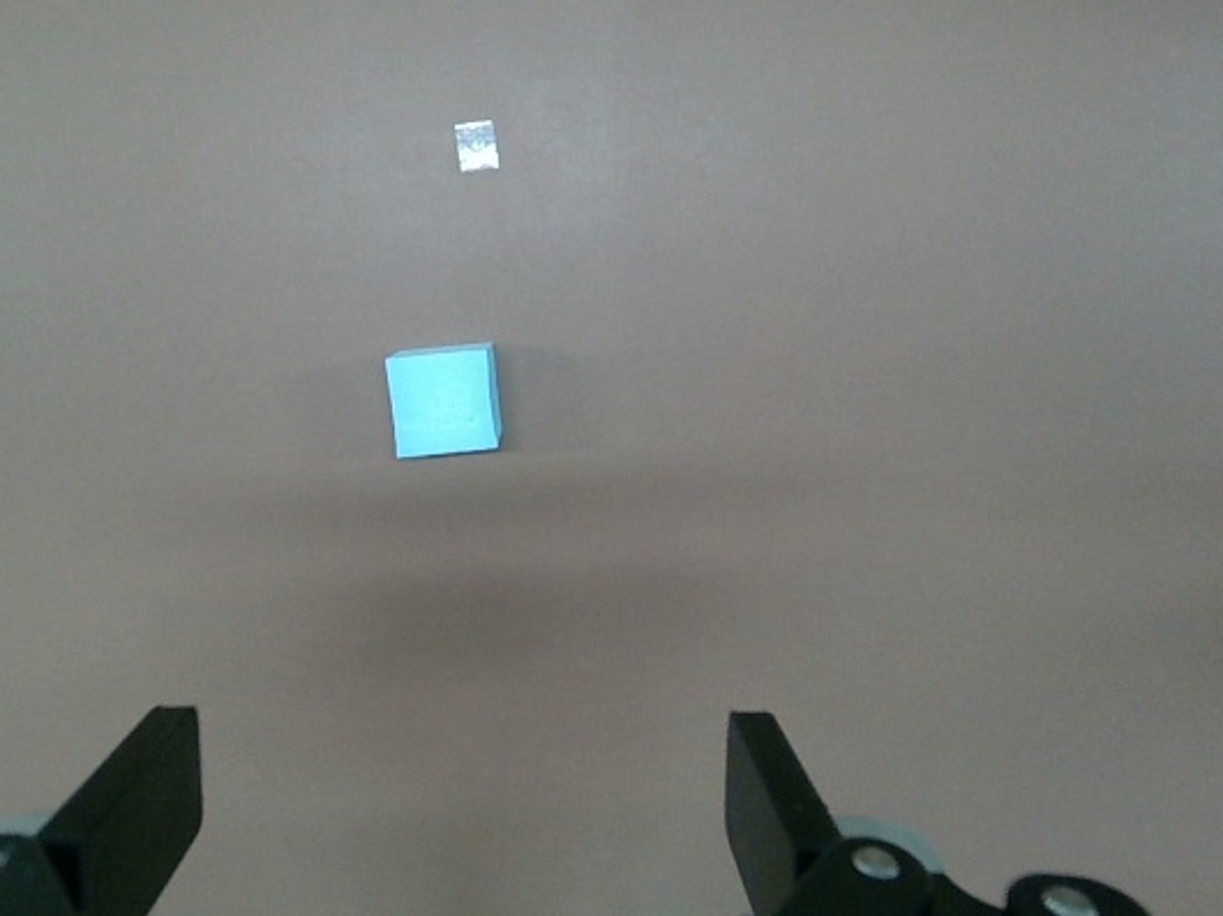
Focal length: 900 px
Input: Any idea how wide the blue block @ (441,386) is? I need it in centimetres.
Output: 6 centimetres.
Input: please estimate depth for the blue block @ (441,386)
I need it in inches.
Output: 21 inches.
